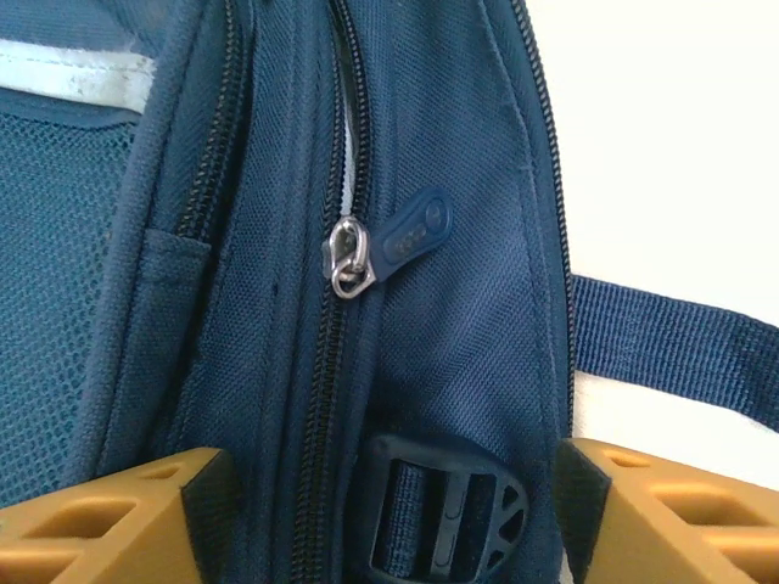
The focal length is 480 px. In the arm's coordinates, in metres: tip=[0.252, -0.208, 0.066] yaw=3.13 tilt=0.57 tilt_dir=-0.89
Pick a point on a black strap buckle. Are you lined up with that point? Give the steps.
Black strap buckle: pixel (444, 511)
Going straight down, the gripper lands at: (415, 449)
Offset right in the image ≈ 0.005 m
Offset up in the image ≈ -0.014 m
Image right, in the arm's axes = (cos(yaw), sin(yaw)) = (cos(3.13), sin(3.13)) = (-1.000, 0.012)
Image up, in the arm's axes = (-sin(yaw), cos(yaw)) = (-0.012, -1.000)
Move = offset right × image right + offset up × image up = 0.005 × (-1.000, 0.012) + (-0.014) × (-0.012, -1.000) = (-0.005, 0.014) m
New position = tip + move = (0.252, -0.208) + (-0.005, 0.014) = (0.247, -0.194) m
Length of the move = √((-0.005)² + 0.014²) = 0.015 m
Lined up (within 0.02 m)? 0.015 < 0.02, so yes
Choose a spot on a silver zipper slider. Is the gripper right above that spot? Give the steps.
Silver zipper slider: pixel (347, 258)
Going straight down, the gripper lands at: (415, 449)
Offset right in the image ≈ -0.010 m
Offset up in the image ≈ 0.042 m
Image right, in the arm's axes = (cos(yaw), sin(yaw)) = (cos(3.13), sin(3.13)) = (-1.000, 0.012)
Image up, in the arm's axes = (-sin(yaw), cos(yaw)) = (-0.012, -1.000)
Move = offset right × image right + offset up × image up = -0.010 × (-1.000, 0.012) + 0.042 × (-0.012, -1.000) = (0.009, -0.042) m
New position = tip + move = (0.252, -0.208) + (0.009, -0.042) = (0.261, -0.250) m
Length of the move = √(0.009² + (-0.042)²) = 0.043 m
Lined up (within 0.02 m)? 0.043 ≥ 0.02, so no
